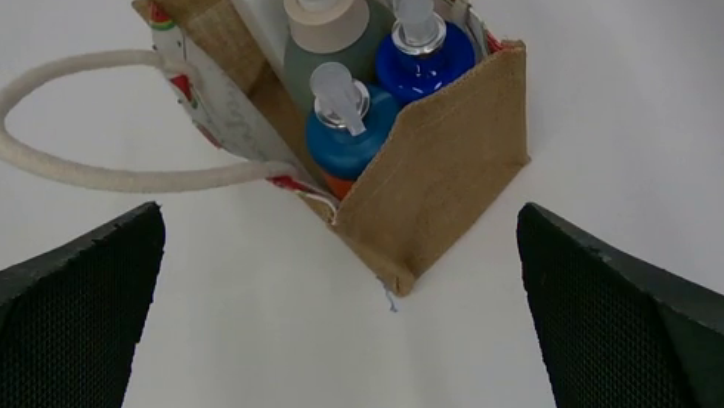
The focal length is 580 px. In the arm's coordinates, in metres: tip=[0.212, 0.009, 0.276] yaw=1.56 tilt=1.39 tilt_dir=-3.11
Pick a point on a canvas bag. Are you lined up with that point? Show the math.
Canvas bag: pixel (451, 154)
Where the gripper would land if lowered vertically: (430, 359)
Error right in the image ≈ 0.027 m
Error up in the image ≈ 0.096 m
Image right, in the arm's axes = (cos(yaw), sin(yaw)) = (cos(1.56), sin(1.56)) = (0.011, 1.000)
Image up, in the arm's axes = (-sin(yaw), cos(yaw)) = (-1.000, 0.011)
Move = error right · image right + error up · image up = 0.027 · (0.011, 1.000) + 0.096 · (-1.000, 0.011) = (-0.096, 0.028) m
Goal = tip + move = (0.212, 0.009) + (-0.096, 0.028) = (0.116, 0.037) m
Length of the move = √((-0.096)² + 0.028²) = 0.100 m
Lined up (within 0.02 m)? 0.100 ≥ 0.02, so no
